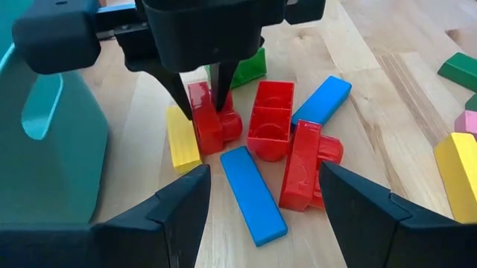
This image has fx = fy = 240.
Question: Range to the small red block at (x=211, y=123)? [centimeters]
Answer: 20.4

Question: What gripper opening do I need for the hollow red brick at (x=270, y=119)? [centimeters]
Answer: 3.1

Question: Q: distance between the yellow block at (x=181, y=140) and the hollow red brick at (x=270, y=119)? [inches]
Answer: 3.2

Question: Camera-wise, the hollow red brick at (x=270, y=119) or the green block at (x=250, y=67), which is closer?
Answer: hollow red brick

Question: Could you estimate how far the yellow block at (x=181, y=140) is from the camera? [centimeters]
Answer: 21.5

